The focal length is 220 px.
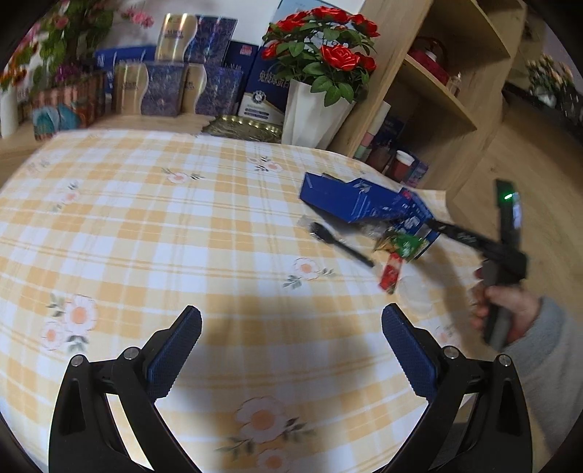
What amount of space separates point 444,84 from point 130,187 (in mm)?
968

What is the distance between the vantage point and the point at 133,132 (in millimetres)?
336

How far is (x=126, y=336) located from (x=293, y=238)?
21.4cm

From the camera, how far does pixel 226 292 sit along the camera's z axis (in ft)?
0.641

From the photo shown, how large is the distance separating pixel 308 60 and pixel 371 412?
57.8cm

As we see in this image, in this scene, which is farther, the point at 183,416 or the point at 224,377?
the point at 224,377

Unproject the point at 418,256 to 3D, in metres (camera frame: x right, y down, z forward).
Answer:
(0.222, 0.025, 0.342)

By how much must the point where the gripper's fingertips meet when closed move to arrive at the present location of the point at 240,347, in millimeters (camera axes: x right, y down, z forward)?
(-40, 50, 34)

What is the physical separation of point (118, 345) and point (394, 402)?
253 millimetres

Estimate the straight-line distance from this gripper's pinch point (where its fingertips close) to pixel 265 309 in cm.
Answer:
7.6

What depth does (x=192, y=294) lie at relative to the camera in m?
0.181

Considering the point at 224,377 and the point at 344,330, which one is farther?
the point at 344,330

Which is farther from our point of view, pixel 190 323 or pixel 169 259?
pixel 169 259

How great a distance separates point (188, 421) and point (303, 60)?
0.578 metres

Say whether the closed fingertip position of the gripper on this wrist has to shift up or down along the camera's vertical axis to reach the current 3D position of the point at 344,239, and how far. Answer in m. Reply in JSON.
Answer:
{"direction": "up", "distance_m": 0.039}

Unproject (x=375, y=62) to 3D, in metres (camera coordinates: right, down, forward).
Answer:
(0.222, -0.467, 0.413)

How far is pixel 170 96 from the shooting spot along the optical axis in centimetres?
46.3

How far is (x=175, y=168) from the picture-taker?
0.297 metres

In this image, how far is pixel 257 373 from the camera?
0.502 ft

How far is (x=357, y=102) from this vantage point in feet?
1.600

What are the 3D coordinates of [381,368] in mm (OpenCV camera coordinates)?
(93, 128, 188)

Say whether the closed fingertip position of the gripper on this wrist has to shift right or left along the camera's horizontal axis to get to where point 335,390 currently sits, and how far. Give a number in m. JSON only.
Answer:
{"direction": "right", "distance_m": 0.039}

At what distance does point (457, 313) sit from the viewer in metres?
0.295

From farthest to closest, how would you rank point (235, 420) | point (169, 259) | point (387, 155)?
1. point (387, 155)
2. point (169, 259)
3. point (235, 420)

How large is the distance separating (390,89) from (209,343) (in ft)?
3.253

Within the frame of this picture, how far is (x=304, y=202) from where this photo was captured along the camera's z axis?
1.130 ft

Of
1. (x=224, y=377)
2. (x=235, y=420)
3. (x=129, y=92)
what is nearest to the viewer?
(x=235, y=420)
